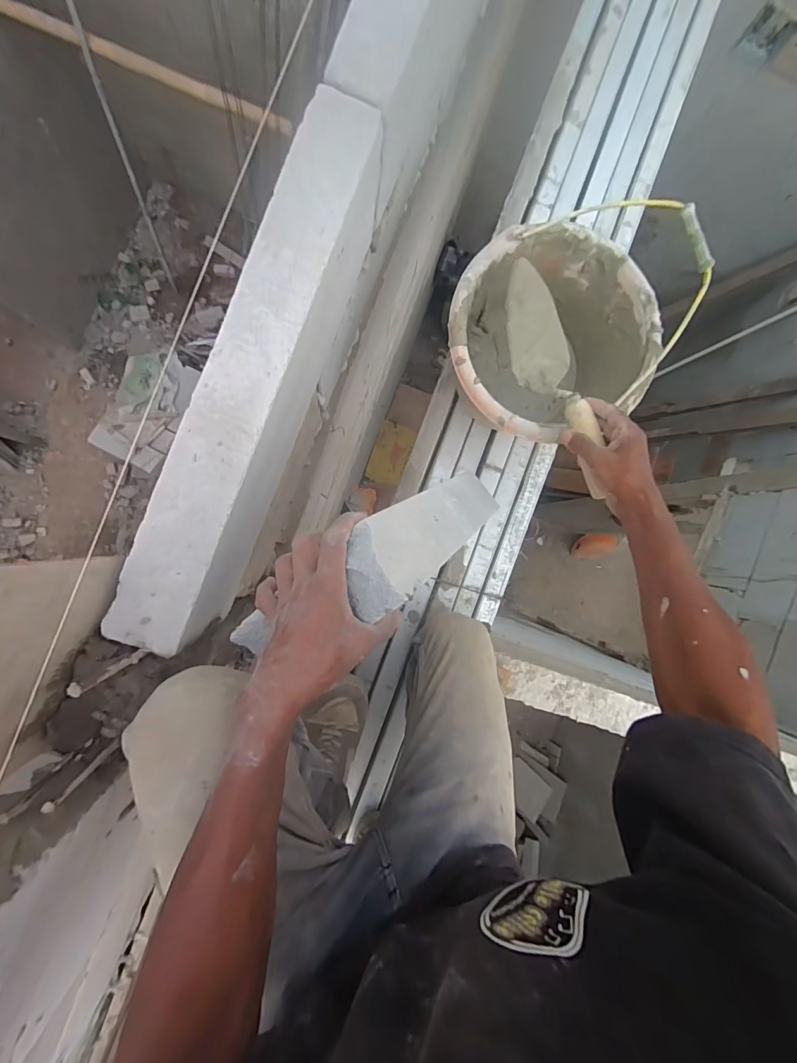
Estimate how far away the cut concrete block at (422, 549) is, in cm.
47.2
